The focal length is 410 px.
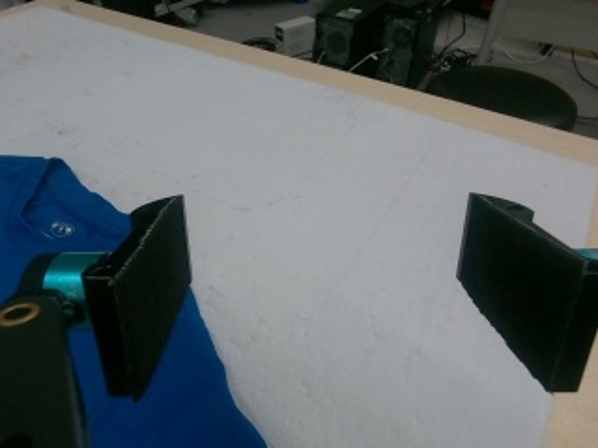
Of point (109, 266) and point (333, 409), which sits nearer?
point (109, 266)

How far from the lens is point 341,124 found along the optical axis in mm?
379

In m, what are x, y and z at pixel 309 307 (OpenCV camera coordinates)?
(0.006, 0.049, 0.239)

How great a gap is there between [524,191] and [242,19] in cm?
257.7

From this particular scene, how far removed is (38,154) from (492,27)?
5.396 ft

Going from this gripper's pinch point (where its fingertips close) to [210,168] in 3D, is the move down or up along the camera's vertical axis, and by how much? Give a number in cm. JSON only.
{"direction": "up", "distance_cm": 5.2}

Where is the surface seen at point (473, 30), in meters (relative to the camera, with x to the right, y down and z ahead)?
(0.890, -0.989, 2.098)

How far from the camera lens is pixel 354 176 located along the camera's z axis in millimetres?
326

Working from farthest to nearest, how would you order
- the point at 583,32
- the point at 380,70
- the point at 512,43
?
the point at 512,43
the point at 380,70
the point at 583,32

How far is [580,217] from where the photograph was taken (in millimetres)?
294

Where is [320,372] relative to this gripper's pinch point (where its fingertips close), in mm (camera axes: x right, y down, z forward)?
(6, 71, 98)

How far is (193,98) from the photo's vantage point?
41.7 cm

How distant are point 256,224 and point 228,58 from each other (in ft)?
0.958

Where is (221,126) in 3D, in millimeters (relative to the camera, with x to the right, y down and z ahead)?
(-73, -92, 378)

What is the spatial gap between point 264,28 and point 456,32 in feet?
3.504

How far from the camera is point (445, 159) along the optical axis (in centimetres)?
34.2

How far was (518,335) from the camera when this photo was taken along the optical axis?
86 millimetres

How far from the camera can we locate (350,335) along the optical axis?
0.743 ft

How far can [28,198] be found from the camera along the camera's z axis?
0.297 meters

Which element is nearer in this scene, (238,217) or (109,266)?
(109,266)

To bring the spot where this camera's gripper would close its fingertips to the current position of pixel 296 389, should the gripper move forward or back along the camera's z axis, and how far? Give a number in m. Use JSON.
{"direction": "forward", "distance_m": 0.092}

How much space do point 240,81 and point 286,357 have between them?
0.328 meters

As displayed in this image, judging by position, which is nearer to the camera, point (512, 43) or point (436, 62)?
point (436, 62)

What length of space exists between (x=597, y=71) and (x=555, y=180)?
6.985ft

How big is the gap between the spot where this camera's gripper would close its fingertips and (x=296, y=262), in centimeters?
15.1

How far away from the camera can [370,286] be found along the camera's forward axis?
250mm

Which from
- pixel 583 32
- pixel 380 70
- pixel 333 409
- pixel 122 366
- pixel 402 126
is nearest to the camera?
pixel 122 366
